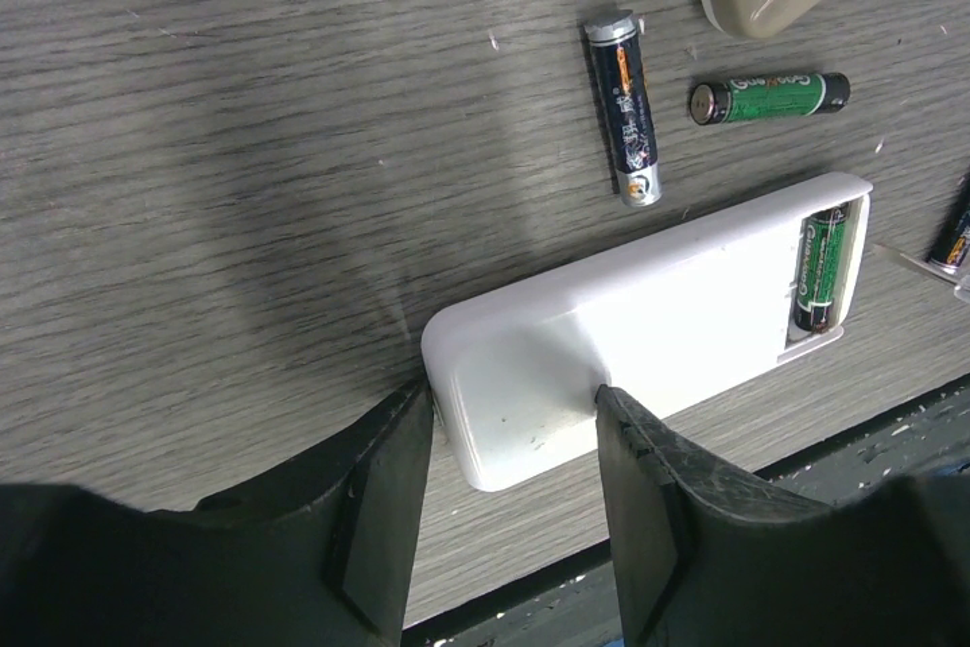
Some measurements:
(1) Quick one: lateral offset from the jaws to the green battery seen at (822, 241)? In cm, please. Digits only. Use signs: + is right.
Solution: +8.9
(2) By how much should the gripper move forward to bring its tips level with the green battery seen at (822, 241)? In cm, please. Digits only.
Solution: 4.3
